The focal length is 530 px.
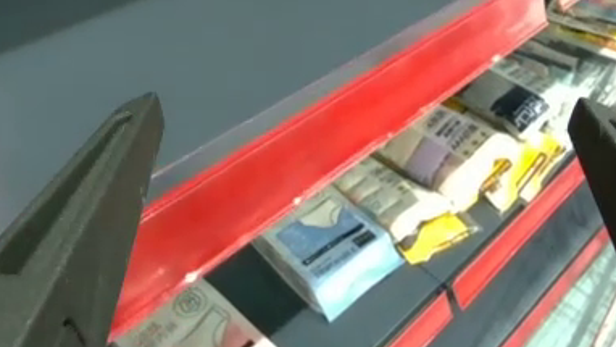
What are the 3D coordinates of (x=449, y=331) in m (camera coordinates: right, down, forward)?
(0.264, 0.295, 1.011)

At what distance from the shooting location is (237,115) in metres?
0.246

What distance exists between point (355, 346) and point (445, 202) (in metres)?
0.220

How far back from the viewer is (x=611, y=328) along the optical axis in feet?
3.713

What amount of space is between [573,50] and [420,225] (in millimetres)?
469

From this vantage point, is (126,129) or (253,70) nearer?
(126,129)

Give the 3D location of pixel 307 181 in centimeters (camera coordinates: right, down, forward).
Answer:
(0.0, 0.4, 26.8)

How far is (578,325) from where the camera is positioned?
114.0 centimetres

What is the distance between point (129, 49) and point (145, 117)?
0.188 meters

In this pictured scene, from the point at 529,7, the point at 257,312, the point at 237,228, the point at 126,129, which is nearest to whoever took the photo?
the point at 126,129

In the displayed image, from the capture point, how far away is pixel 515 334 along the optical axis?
102.1cm

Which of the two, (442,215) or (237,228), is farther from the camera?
(442,215)

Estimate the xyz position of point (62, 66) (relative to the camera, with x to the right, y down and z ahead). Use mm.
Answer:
(-131, -57, 286)

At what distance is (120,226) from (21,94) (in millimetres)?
200

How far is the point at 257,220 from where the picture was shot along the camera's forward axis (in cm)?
25.5

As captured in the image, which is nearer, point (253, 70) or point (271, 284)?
point (253, 70)

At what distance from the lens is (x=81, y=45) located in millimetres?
299

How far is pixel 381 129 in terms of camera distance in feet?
0.956

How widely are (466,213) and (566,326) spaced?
1.961 ft

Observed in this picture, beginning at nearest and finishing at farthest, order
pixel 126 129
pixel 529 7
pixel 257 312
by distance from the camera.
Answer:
1. pixel 126 129
2. pixel 529 7
3. pixel 257 312

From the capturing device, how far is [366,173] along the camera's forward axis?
744mm

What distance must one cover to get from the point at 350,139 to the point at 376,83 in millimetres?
34

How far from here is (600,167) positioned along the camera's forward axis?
0.117 m
